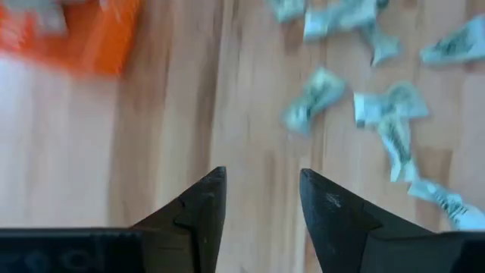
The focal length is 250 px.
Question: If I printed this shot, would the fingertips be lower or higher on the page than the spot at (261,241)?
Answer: higher

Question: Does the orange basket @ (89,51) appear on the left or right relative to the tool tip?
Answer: left

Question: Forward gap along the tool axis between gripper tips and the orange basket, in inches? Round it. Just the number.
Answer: 3

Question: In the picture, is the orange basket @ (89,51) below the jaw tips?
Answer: no

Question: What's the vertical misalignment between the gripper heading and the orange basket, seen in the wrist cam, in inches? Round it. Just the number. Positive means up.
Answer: 2

